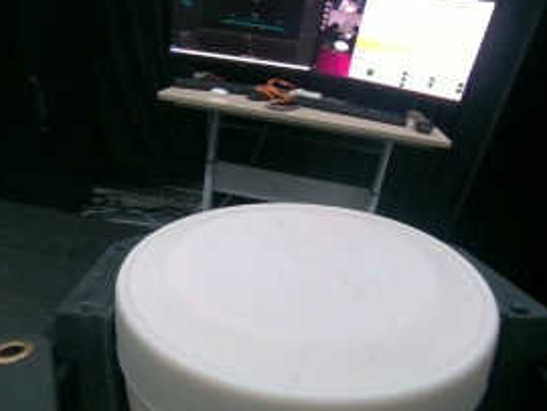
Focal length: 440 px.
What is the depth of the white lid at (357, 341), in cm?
6.5
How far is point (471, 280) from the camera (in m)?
0.075
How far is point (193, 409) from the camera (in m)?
0.058
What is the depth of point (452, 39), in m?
1.573
